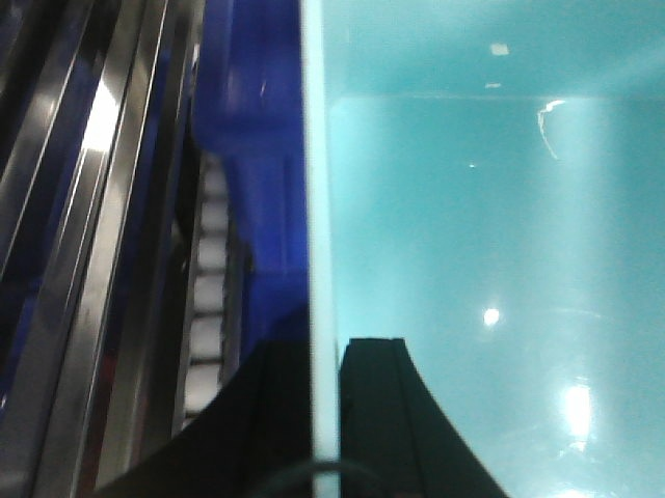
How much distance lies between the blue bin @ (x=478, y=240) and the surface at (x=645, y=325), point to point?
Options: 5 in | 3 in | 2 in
3 in

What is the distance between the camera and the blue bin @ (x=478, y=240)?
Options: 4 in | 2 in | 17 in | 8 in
8 in

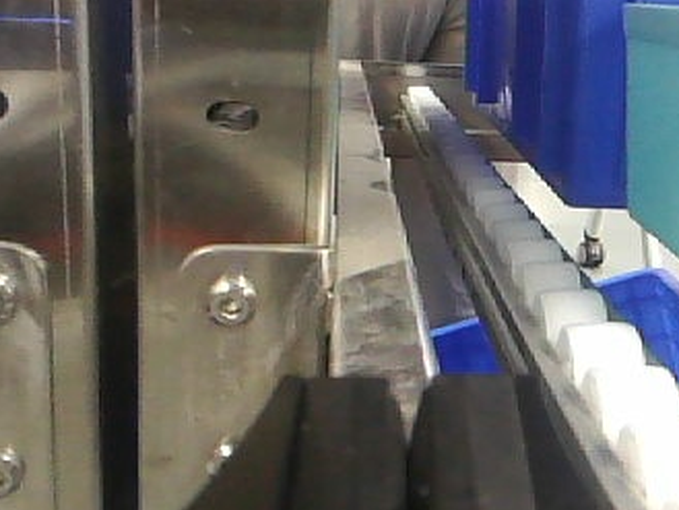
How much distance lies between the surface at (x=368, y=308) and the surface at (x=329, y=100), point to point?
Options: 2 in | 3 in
2 in

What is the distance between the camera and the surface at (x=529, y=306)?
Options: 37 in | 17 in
17 in

